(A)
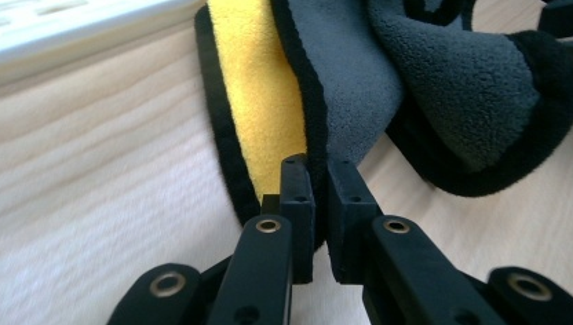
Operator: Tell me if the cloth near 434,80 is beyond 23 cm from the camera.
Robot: no
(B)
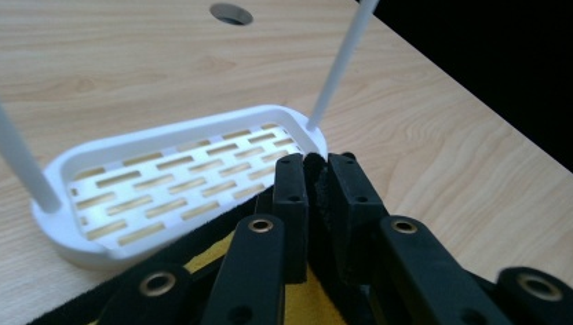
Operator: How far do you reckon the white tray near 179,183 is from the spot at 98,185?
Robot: 4.1 cm
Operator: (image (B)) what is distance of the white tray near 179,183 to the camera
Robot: 17.2 cm
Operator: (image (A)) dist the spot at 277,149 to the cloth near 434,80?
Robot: 6.2 cm
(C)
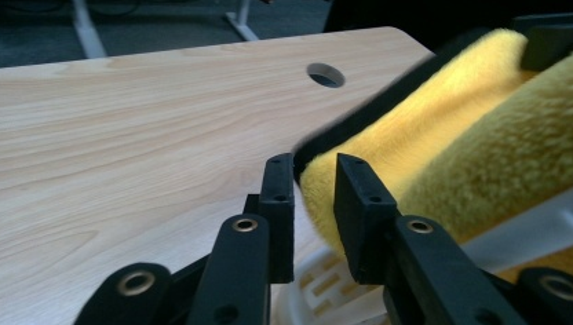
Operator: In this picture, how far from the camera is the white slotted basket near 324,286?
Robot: 18.2 cm
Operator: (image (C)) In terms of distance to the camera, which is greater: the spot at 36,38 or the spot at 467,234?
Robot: the spot at 36,38
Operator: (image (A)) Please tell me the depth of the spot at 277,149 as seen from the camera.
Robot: 11.4 cm
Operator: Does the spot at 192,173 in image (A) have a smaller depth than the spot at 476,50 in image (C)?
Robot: yes
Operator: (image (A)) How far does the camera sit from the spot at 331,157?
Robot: 10.1 cm
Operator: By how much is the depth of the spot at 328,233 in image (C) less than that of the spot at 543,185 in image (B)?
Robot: 19.0 cm
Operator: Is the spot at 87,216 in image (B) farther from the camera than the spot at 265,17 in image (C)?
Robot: no
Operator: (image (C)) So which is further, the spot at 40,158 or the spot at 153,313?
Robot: the spot at 40,158
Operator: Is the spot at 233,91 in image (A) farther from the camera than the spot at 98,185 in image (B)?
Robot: no
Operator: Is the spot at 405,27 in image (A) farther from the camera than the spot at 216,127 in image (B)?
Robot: no
